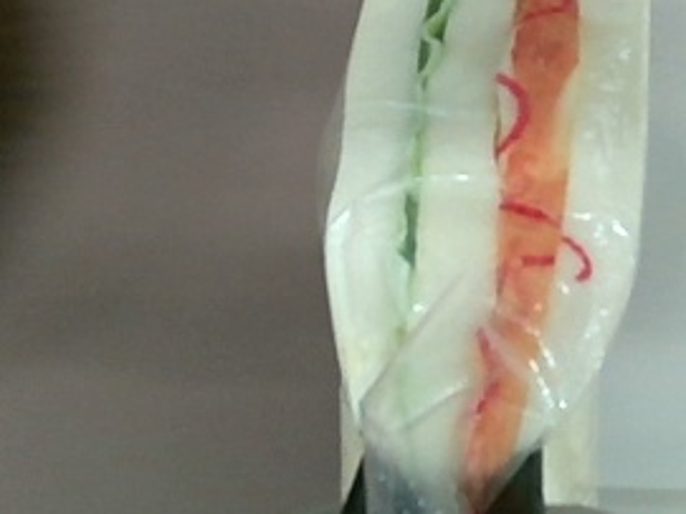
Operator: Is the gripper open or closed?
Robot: Partly open, around the wrapped item
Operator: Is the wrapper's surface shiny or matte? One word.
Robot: Shiny
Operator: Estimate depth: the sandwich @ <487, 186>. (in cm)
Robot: 15.0 cm.
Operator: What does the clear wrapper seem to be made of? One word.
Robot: Plastic
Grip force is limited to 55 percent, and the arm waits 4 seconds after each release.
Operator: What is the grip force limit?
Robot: The grip force limit is 55 percent.
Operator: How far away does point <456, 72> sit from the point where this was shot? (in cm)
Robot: 16.0 cm.
